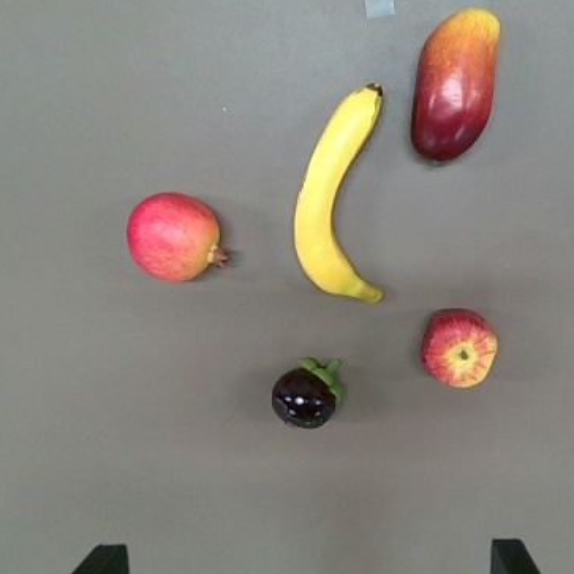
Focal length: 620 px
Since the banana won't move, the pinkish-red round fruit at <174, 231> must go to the right in the image to meet it.
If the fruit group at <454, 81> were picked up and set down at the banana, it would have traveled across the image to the left.
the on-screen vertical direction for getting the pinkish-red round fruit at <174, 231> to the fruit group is up
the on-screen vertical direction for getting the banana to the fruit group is up
